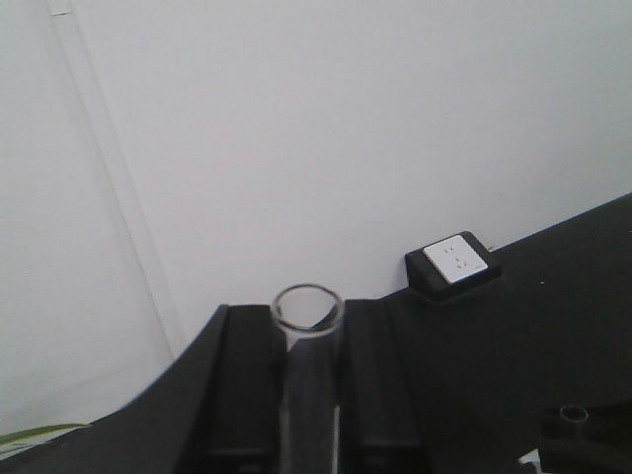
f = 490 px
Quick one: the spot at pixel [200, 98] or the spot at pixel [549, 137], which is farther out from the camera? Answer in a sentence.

The farther one is the spot at pixel [549, 137].

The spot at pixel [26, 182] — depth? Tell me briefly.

Approximately 25.4 inches.

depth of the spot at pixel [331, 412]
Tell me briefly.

About 4.0 inches from the camera.

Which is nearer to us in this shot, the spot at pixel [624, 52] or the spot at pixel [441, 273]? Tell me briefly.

The spot at pixel [441, 273], I think.

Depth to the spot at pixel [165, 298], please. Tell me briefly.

Estimated at 29.7 inches.

